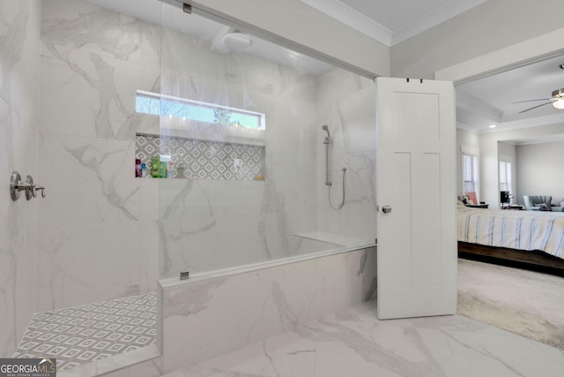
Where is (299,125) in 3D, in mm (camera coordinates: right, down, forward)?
(161, -587, 2572)

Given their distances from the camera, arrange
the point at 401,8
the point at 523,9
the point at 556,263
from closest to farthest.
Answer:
the point at 523,9 → the point at 401,8 → the point at 556,263

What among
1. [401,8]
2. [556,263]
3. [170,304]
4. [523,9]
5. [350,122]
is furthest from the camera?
[556,263]

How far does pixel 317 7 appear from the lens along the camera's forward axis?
7.35ft

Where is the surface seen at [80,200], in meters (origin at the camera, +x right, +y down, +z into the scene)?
(-1.75, 0.11, 2.38)

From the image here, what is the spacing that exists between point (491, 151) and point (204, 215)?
8.20 meters

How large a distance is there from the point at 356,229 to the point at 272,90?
1591 mm

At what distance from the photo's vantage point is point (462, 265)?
13.3 ft

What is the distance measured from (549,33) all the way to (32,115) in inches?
147

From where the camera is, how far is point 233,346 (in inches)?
70.0

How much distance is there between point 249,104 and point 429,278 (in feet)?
6.79

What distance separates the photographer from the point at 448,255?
7.64 ft

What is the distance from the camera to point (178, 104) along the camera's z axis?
1.79 metres

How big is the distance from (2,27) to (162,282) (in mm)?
1562

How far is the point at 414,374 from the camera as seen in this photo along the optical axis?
1543 mm

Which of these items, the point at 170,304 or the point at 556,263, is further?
the point at 556,263

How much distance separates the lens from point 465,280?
10.9ft

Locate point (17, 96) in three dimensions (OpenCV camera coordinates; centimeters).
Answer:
(-158, -55, 164)

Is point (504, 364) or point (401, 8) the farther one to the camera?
point (401, 8)

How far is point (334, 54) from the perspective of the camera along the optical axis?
2365 mm

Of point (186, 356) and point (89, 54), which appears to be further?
point (89, 54)

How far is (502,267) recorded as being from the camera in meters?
3.95

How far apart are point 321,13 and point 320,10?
0.09 ft
